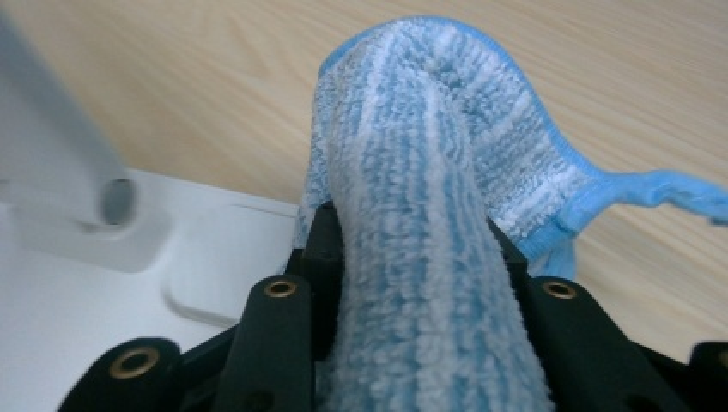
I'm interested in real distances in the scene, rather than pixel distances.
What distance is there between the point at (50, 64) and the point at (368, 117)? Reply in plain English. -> The point at (50, 64) and the point at (368, 117) sit about 20.7 centimeters from each other.
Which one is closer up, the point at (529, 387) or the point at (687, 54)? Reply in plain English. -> Depth-wise, of the point at (529, 387) and the point at (687, 54), the nearer is the point at (529, 387).
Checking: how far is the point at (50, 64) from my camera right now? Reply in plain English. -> As far as I can tell, the point at (50, 64) is 19.9 centimeters from the camera.
